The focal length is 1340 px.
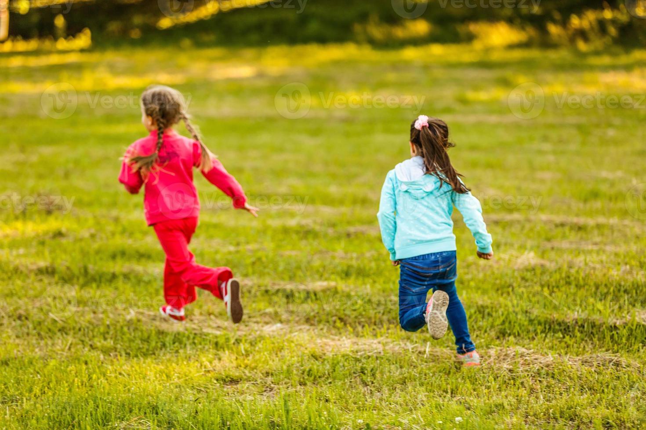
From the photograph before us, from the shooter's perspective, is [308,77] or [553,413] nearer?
[553,413]

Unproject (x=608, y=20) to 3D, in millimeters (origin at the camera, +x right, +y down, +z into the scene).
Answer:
(9289, -6333, 43562)

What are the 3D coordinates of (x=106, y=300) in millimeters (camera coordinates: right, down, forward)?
(-1821, 723, 11281)

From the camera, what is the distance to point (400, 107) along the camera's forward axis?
31484 millimetres

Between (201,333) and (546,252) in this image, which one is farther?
(546,252)

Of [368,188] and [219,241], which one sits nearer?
[219,241]

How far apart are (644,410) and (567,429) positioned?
0.51 metres

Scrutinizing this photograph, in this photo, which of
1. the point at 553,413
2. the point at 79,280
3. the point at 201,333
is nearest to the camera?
the point at 553,413

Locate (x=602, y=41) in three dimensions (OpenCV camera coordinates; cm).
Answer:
(873, -542, 4191)

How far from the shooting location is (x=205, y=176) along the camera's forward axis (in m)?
10.2

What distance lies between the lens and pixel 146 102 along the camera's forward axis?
9781 mm

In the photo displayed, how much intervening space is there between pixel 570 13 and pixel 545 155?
24.9 m

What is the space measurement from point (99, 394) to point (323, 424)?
1.54 m

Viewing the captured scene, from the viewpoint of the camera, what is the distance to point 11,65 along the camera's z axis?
40906 mm

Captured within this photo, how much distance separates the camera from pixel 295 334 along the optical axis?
9.94 m

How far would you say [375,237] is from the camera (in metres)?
14.4

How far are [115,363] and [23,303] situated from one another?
2.28m

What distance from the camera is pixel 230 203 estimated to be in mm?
18047

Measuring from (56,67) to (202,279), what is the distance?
31.3 m

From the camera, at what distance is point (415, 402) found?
7.83 m

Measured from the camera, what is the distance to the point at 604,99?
97.5 ft

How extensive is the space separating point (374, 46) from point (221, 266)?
33533 millimetres

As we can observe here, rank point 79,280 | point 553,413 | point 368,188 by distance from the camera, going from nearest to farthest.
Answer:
1. point 553,413
2. point 79,280
3. point 368,188
